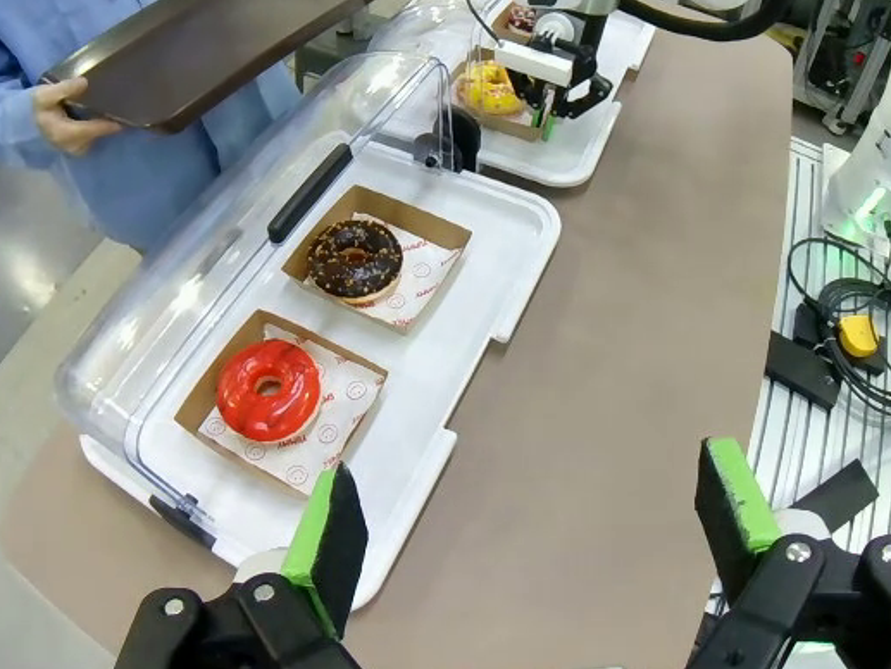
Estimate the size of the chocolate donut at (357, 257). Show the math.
True span ≈ 8.9 cm
Edges: (309, 262), (402, 262)
Apparent span = 402 - 309 = 93 px
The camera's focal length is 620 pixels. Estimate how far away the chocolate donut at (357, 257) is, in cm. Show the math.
Depth = focal length * true span / apparent span = 620 * 8.9 / 93 = 59.3 cm
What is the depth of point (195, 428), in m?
0.50
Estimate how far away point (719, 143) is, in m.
0.77
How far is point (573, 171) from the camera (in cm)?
68.6
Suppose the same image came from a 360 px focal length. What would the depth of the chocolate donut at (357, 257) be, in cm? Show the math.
Depth = focal length * true span / apparent span = 360 * 8.9 / 93 = 34.5 cm
